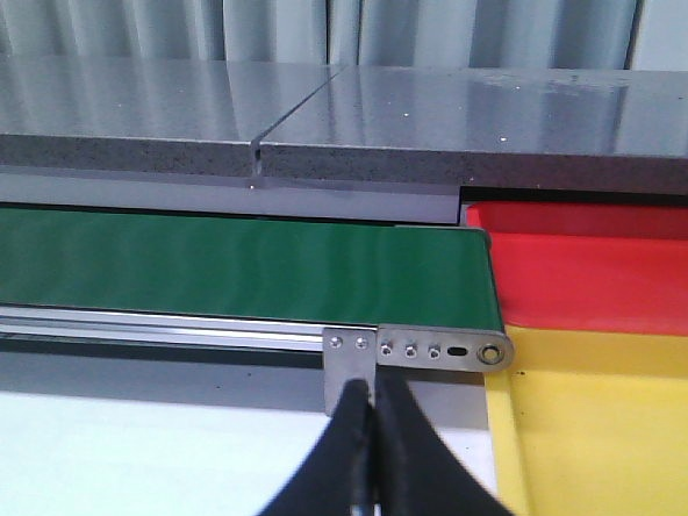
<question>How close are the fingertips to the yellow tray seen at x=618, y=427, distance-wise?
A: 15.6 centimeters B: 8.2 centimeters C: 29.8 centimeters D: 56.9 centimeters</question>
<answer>C</answer>
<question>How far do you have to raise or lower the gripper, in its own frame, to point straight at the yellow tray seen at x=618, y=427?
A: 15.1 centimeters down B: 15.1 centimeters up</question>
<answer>A</answer>
